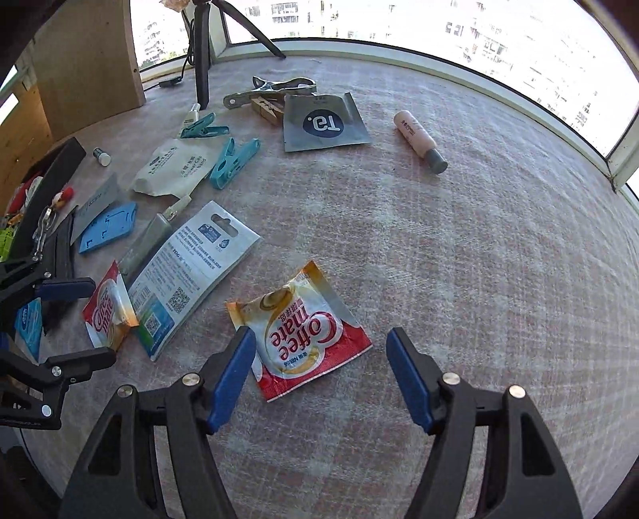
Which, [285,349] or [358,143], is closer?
[285,349]

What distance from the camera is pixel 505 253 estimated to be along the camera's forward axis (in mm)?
146

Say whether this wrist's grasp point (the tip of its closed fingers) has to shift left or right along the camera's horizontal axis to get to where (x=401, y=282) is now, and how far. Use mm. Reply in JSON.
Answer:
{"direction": "right", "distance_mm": 47}

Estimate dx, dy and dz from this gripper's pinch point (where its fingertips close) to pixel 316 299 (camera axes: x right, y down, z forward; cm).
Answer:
(-0.3, -1.8, 0.5)

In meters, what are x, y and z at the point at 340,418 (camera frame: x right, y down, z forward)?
(0.010, 0.080, 0.111)

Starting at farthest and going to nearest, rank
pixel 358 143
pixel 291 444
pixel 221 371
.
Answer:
pixel 358 143 → pixel 291 444 → pixel 221 371

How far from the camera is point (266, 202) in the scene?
16.6cm

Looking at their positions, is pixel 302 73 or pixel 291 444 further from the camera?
pixel 302 73

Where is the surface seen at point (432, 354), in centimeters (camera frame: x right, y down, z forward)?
(6.4, 5.0, 12.2)

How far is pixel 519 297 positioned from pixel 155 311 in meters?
0.248

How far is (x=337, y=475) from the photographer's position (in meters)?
0.097

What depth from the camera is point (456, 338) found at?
125mm

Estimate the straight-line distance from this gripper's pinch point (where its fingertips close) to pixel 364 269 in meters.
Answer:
0.045

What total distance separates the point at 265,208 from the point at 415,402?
145mm

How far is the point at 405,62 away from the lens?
260 millimetres

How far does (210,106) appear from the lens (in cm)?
23.2

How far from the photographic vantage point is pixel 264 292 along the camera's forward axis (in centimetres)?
14.0

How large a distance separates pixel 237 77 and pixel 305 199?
275 mm

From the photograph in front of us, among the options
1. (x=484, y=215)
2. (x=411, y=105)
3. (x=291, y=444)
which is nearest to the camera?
(x=291, y=444)

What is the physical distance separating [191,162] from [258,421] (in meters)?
0.204

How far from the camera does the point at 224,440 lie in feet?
0.345

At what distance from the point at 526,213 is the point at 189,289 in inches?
10.83

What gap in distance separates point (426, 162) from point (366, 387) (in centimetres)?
17.6

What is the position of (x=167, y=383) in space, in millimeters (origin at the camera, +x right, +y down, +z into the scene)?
(-94, 73, 117)

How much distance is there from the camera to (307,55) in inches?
11.31

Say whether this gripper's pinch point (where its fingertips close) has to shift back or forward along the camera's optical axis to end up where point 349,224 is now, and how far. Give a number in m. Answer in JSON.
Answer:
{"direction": "forward", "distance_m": 0.028}

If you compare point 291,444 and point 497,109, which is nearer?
point 291,444
